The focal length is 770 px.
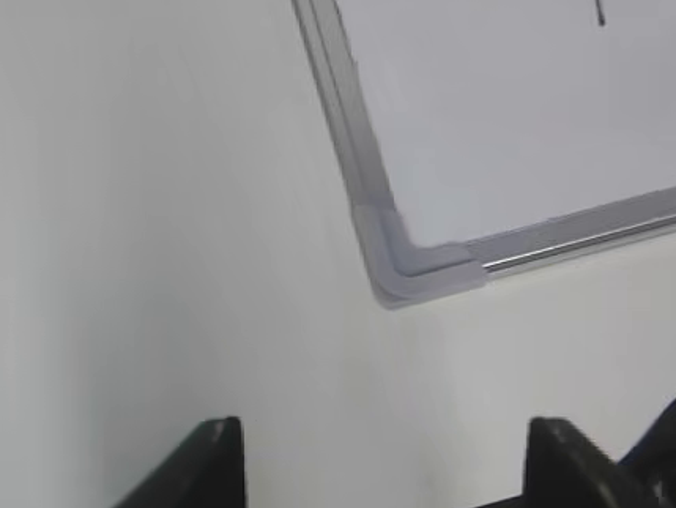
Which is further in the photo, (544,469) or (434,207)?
(434,207)

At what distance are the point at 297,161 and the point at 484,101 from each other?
89mm

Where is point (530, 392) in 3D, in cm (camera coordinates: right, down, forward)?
(8.0, 5.7, 32.0)

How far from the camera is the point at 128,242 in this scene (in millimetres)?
349

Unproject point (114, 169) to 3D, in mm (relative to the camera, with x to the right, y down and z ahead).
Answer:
(-102, -38, 359)

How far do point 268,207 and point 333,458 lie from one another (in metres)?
0.113

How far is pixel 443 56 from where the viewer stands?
359mm

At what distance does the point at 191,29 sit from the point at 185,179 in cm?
7.6

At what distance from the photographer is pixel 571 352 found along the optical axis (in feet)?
1.061

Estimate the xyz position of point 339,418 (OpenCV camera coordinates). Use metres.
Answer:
(0.001, 0.069, 0.322)

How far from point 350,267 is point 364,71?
0.093 metres

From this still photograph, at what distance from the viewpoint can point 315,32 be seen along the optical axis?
14.43 inches

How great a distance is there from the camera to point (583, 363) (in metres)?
0.322

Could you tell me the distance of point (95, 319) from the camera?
34.1 centimetres

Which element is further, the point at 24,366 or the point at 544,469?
the point at 24,366

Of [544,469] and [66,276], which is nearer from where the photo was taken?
[544,469]

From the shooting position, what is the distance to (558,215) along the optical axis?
1.100 feet

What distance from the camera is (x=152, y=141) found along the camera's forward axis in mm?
361

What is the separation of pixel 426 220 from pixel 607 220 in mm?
77

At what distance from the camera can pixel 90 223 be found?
13.89 inches

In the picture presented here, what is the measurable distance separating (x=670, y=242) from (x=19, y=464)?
29.2 cm
